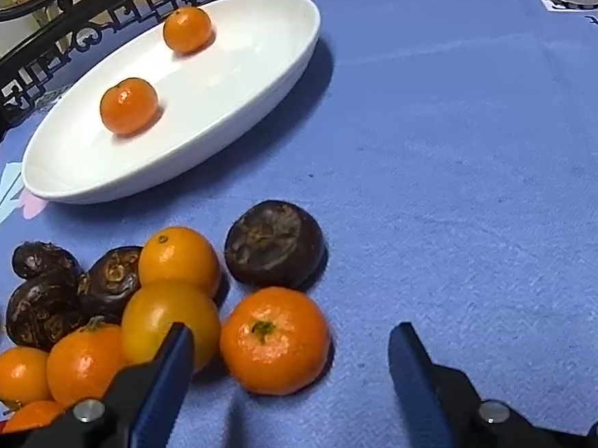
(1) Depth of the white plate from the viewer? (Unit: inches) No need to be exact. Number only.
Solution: 11
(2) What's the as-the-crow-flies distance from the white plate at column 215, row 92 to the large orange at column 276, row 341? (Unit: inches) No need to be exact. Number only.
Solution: 8
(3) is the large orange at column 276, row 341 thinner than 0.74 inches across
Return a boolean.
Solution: False
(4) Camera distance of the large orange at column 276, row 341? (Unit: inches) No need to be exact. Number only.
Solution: 5
